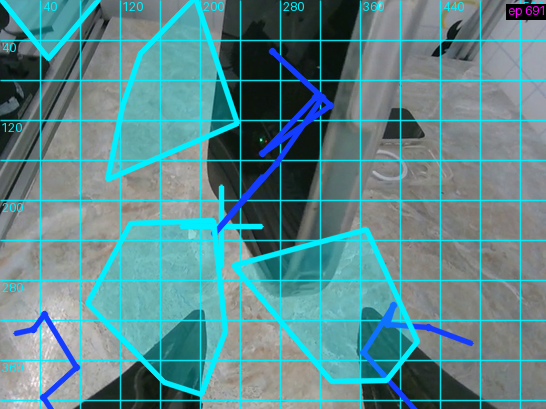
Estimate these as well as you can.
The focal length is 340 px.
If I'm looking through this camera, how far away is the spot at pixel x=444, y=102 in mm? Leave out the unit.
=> 555
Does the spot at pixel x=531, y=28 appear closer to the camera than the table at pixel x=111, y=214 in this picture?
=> No
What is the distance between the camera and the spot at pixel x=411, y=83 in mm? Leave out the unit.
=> 575
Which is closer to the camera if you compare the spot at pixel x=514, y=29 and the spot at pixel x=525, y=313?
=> spot at pixel x=525, y=313
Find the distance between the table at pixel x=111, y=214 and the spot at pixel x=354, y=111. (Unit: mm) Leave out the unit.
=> 320
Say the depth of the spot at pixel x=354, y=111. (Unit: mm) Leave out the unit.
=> 62
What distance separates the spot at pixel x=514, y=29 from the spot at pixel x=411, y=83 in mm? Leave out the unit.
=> 239
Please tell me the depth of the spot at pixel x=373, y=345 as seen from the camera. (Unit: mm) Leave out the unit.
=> 79
